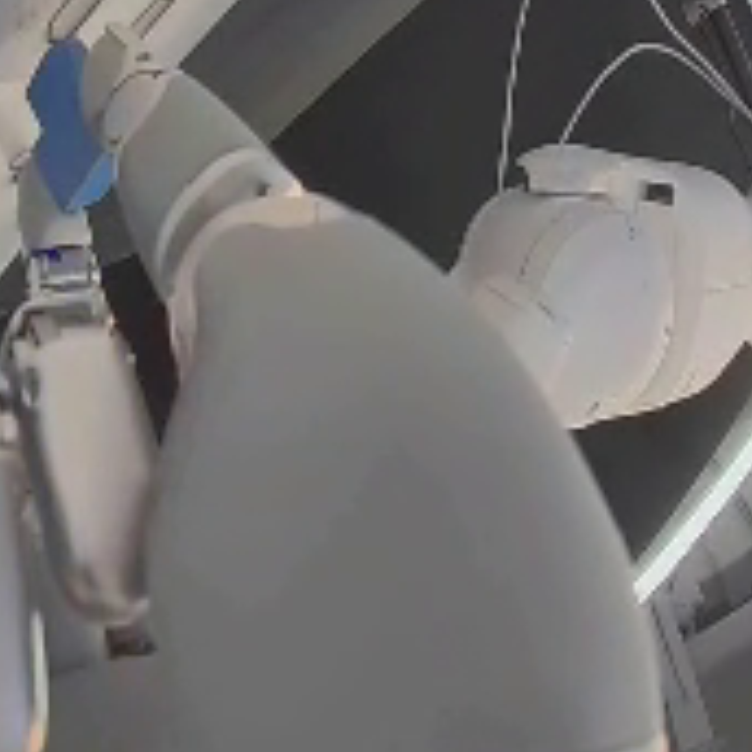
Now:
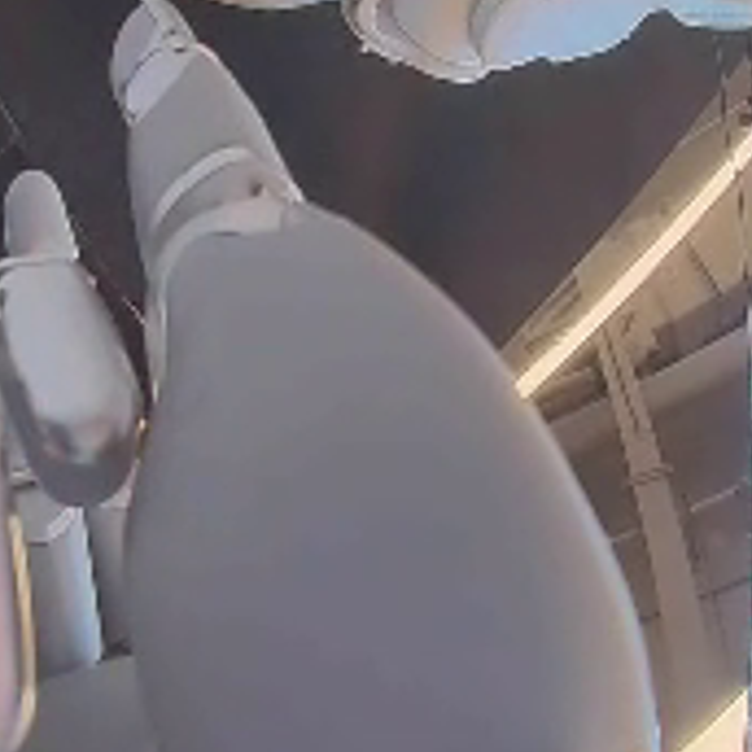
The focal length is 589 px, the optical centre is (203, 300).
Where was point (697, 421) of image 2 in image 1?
[749, 680]
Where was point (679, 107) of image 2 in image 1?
[736, 388]
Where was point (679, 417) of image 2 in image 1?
[730, 676]
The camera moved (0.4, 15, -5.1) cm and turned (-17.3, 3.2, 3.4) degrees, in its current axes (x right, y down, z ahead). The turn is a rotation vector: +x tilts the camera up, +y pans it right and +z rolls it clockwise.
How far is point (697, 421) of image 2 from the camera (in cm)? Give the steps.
Match in image 1: (749, 680)
Lens distortion: too large to triangulate
Estimated depth ≈ 230.1 cm
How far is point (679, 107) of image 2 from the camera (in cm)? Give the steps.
Match in image 1: (736, 388)
Lens distortion: too large to triangulate
Estimated depth ≈ 114.6 cm
